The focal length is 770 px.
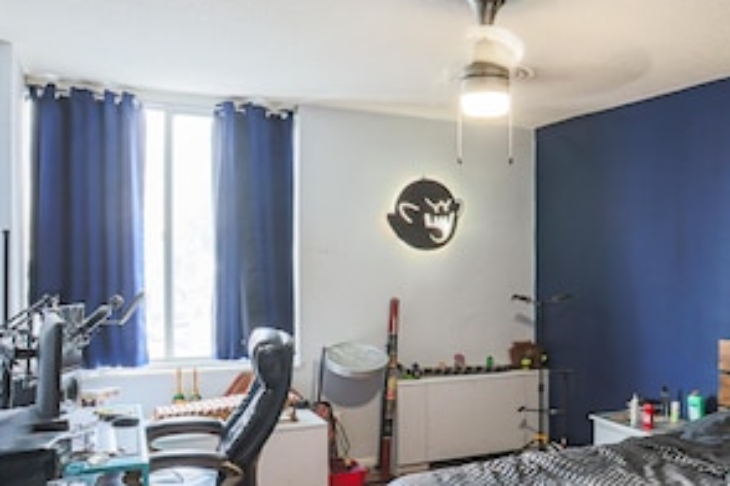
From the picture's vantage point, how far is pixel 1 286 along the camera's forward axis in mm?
4236

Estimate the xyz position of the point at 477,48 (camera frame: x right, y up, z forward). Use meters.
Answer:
(0.44, 0.73, 2.93)

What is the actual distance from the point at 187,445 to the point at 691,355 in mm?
2806

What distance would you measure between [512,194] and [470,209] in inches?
15.1

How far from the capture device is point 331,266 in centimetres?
548

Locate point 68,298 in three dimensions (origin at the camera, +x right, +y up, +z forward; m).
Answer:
(-1.67, -0.35, 4.95)

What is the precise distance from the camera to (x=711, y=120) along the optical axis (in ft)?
13.7

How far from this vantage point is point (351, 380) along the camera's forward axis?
5.40 meters

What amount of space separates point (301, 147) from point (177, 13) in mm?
1982

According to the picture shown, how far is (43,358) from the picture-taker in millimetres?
2874

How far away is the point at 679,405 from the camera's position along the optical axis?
14.1ft

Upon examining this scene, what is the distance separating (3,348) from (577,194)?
3608 millimetres

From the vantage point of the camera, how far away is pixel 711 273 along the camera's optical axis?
4.12 metres

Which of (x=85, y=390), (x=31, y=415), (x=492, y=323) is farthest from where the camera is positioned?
(x=492, y=323)

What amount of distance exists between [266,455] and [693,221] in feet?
9.51

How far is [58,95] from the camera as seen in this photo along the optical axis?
16.2 ft

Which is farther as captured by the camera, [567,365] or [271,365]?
[567,365]

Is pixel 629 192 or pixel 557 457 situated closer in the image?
pixel 557 457

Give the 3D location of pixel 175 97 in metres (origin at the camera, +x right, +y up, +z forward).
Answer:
(-1.15, 0.91, 5.32)

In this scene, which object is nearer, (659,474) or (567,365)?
(659,474)

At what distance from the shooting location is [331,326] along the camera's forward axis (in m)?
5.46

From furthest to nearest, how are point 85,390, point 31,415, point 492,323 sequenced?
1. point 492,323
2. point 85,390
3. point 31,415

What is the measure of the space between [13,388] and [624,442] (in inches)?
104
